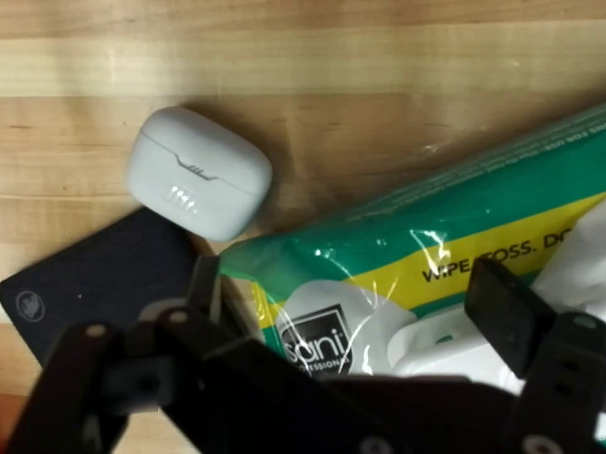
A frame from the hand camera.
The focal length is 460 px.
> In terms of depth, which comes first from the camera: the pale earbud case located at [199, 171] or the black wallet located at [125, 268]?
pale earbud case
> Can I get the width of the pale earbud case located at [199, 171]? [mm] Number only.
60
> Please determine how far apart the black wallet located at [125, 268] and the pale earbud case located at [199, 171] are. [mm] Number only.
71
